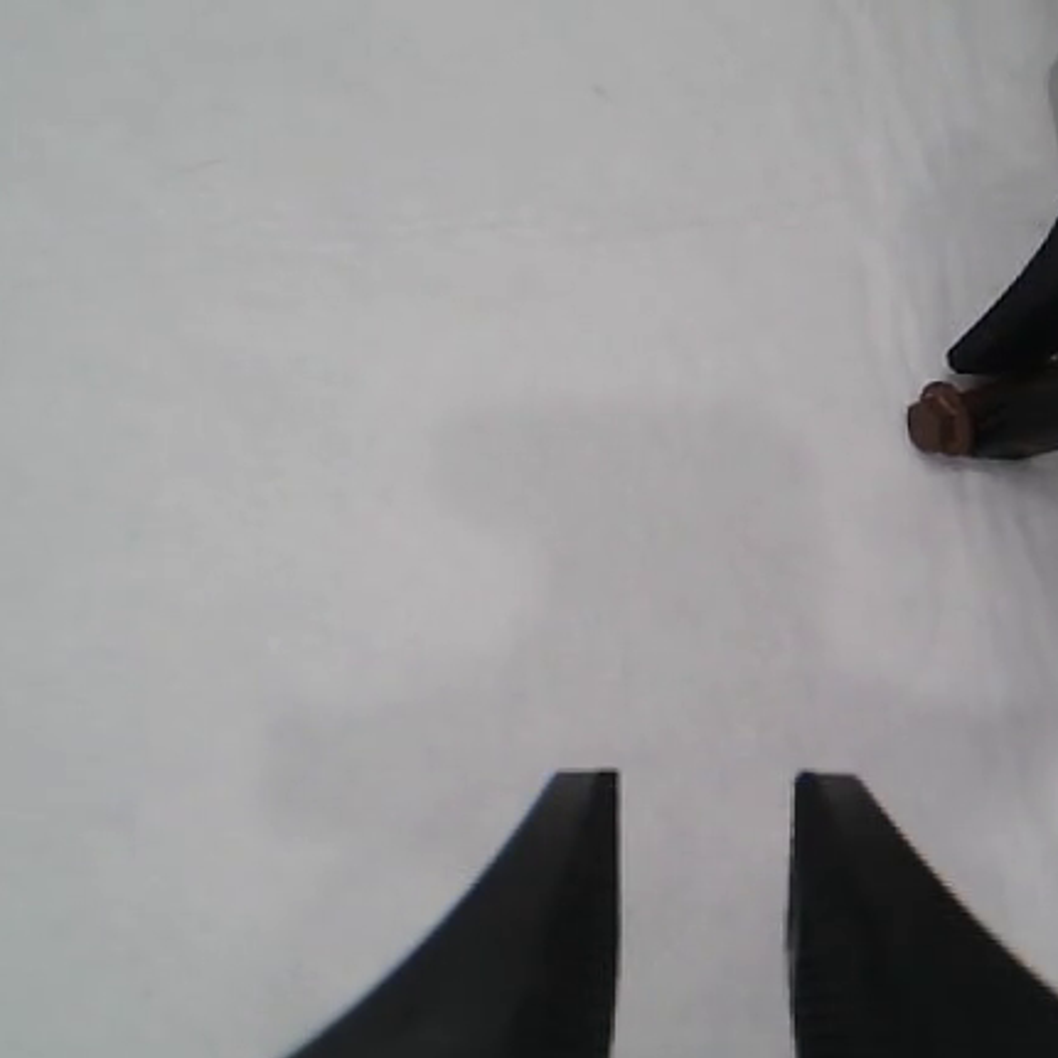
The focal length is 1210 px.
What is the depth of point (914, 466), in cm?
33.7
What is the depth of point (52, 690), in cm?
28.7
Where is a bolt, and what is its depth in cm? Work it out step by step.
Pixel: (938, 424)
Opposite edges: (939, 382), (939, 453)
Span in the image = 453 − 382 = 71 px
Real span ≈ 1.9 cm
Distance = focal length × real span ÷ span in the image = 1210 × 1.9 ÷ 71 = 32.4 cm
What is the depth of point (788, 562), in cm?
32.2
